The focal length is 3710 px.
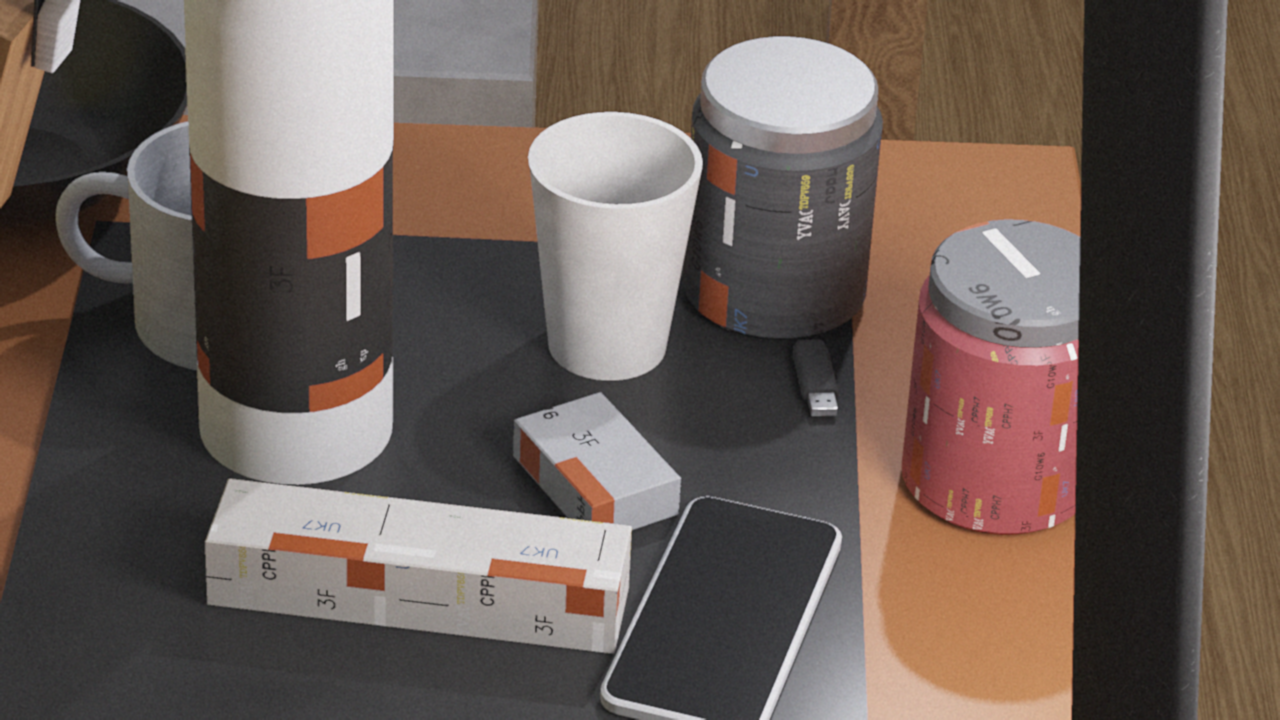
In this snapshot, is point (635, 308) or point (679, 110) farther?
point (679, 110)

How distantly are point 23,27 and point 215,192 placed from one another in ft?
0.748

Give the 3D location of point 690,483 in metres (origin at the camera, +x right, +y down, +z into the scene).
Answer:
(0.023, 0.056, 1.679)

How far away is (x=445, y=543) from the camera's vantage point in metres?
1.581

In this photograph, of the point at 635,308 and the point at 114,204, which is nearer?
the point at 635,308

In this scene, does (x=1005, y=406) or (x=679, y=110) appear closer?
(x=1005, y=406)

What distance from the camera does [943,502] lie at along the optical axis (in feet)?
5.434

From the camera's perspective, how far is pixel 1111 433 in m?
1.153

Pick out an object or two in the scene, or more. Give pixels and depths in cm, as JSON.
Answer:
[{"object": "phone", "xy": [722, 615], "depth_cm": 159.4}]

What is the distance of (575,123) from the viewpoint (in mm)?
1724

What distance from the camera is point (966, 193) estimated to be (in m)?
1.882

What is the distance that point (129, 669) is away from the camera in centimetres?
156.2

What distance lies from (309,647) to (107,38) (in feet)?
1.448

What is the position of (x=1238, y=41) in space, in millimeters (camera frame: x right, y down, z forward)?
(608, -323, 3770)

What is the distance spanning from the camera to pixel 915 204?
1.872 meters

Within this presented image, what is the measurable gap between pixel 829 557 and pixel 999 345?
12.1 cm

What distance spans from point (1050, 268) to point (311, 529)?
0.341 metres

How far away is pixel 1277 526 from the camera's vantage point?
3139 millimetres
